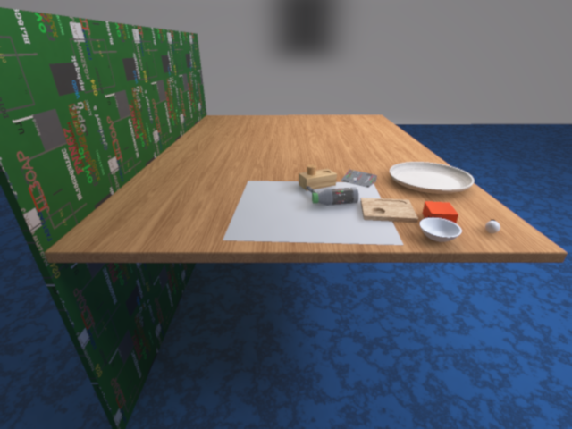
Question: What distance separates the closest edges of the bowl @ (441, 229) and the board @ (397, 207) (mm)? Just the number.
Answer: 31

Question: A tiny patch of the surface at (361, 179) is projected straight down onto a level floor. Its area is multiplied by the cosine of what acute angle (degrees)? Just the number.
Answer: 19

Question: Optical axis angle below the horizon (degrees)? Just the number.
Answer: 28

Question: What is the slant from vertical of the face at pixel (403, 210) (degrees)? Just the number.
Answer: 90

